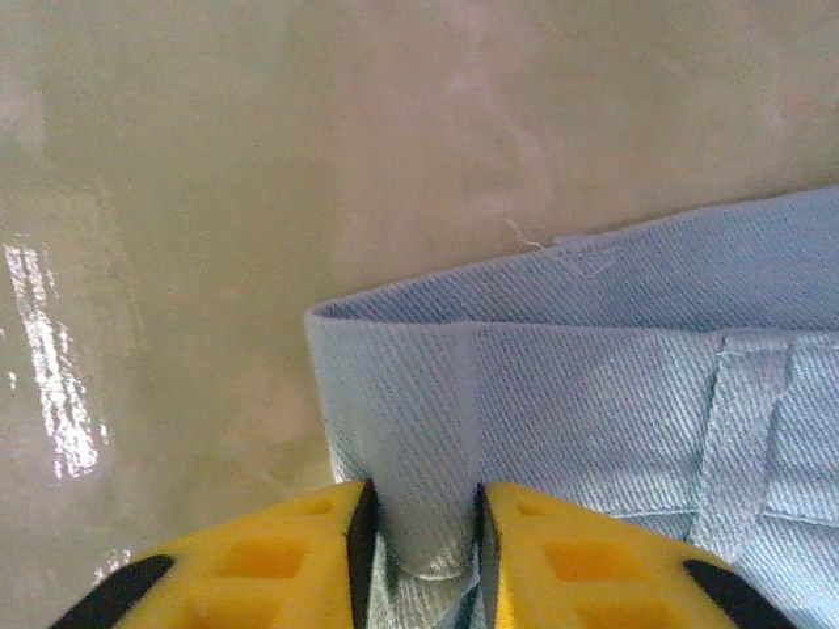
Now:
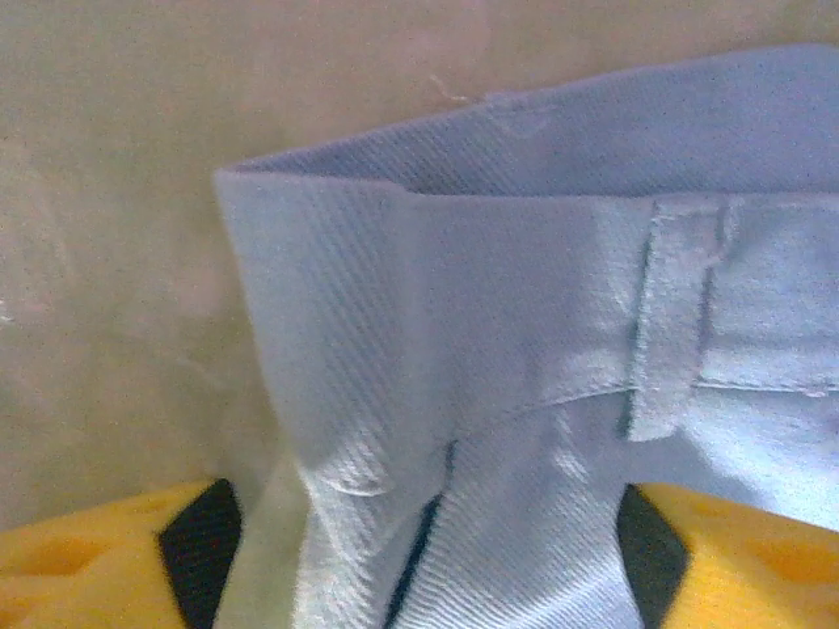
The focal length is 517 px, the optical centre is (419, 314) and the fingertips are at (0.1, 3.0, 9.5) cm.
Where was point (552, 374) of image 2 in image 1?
[611, 492]
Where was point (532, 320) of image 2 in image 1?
[594, 441]
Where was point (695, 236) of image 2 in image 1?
[763, 371]
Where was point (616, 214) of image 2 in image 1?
[683, 347]
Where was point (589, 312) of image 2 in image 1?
[652, 436]
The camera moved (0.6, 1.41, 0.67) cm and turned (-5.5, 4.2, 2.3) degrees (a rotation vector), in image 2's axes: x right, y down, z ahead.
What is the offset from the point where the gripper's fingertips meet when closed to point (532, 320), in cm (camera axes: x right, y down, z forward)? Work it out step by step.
Match in image 1: (594, 441)
Lens distortion: small
Corrected for the turn = (594, 441) rotated by (5.5, -4.2, -2.3) degrees = (554, 381)
Parallax in y = 381 - 320 = 61 px
Pixels from centre = 381 - 314 = 67 px
Depth = (focal length × move down - pixels from centre × move ahead) / parallax = (517 × 1.41 - 67 × 0.67) / 61 = (728.97 - 44.89) / 61 = 684.08 / 61 = 11.2 cm
Right of the camera = (x - centre x) × depth / focal length = (532 - 419) × 11.2 / 517 = 2.4 cm
Down from the camera = (y - centre y) × depth / focal length = (320 - 314) × 11.2 / 517 = 0.1 cm
Offset = (right, down, depth) - fingertips = (2.4, 0.1, 11.2) - (0.1, 3.0, 9.5) = (2.3, -2.9, 1.7) cm
Is that point where the fingertips would close? no
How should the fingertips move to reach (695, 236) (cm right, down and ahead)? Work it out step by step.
Match in image 1: (763, 371)
Lens distortion: small
Corrected for the turn = (763, 371) rotated by (5.5, -4.2, -2.3) degrees = (710, 307)
Parallax in y = 307 - 236 = 71 px
Pixels from centre = 307 - 314 = -7 px
Depth = (focal length × move down - pixels from centre × move ahead) / parallax = (517 × 1.41 - (-7) × 0.67) / 71 = (728.97 - (-4.69)) / 71 = 733.66 / 71 = 10.3 cm
Right of the camera = (x - centre x) × depth / focal length = (695 - 419) × 10.3 / 517 = 5.5 cm
Down from the camera = (y - centre y) × depth / focal length = (236 - 314) × 10.3 / 517 = -1.6 cm
Offset = (right, down, depth) - fingertips = (5.5, -1.6, 10.3) - (0.1, 3.0, 9.5) = (5.4, -4.6, 0.8) cm
Is that point where the fingertips would close? no
